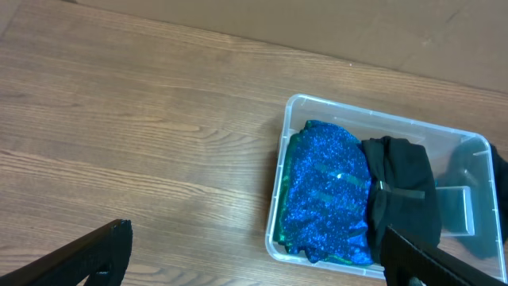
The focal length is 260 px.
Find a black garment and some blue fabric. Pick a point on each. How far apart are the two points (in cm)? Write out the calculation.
Black garment: at (402, 209), depth ≈ 42.1 cm
Blue fabric: at (325, 186), depth ≈ 42.2 cm
Offset in the image plane ≈ 13.3 cm
Depth offset = 42.2 - 42.1 = 0.1 cm
Distance = √(offset in the image plane² + depth offset²) = √(13.3² + 0.1²) = 13.3 cm
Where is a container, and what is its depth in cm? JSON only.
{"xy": [457, 148], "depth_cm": 51.5}
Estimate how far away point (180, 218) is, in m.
0.504
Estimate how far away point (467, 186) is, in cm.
48.5
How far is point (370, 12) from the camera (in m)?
0.534
